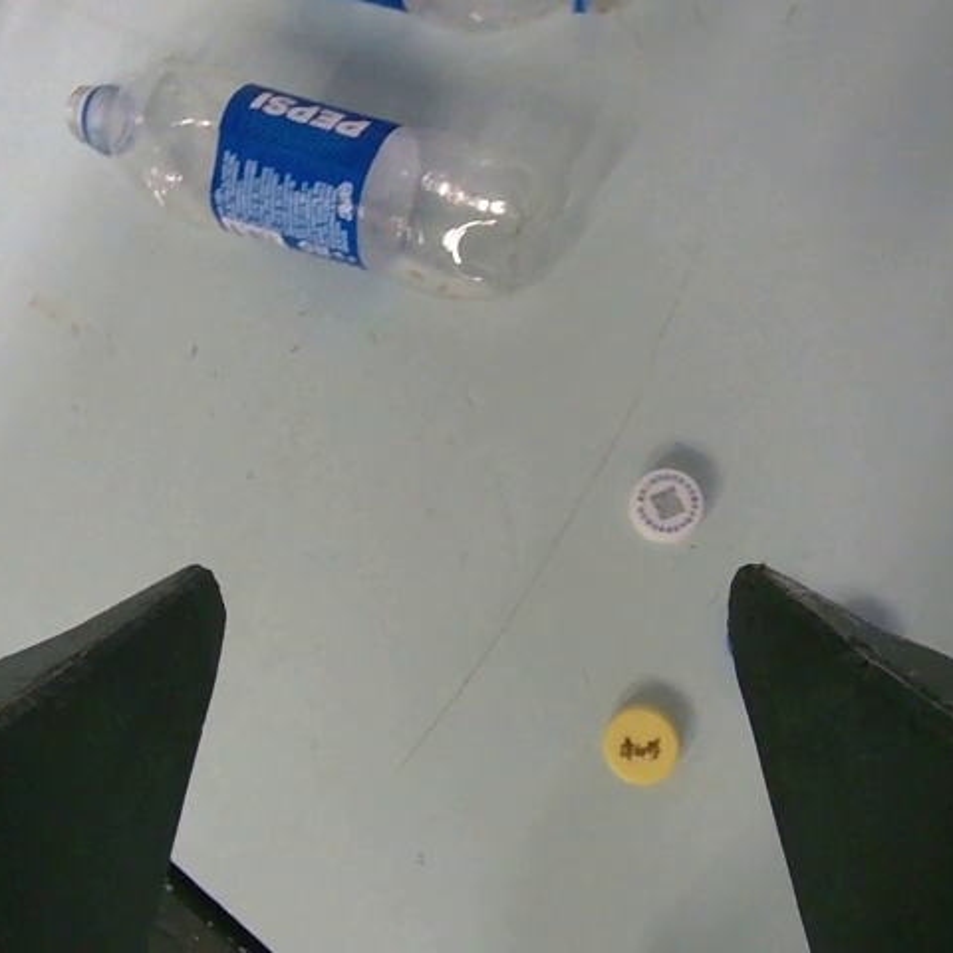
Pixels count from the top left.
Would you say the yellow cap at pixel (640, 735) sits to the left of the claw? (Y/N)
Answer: N
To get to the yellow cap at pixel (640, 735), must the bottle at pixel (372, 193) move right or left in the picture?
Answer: right
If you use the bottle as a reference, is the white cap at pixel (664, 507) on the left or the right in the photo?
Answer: right
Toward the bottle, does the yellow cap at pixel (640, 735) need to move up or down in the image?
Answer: up
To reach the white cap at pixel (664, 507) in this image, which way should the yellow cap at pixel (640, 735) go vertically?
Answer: up
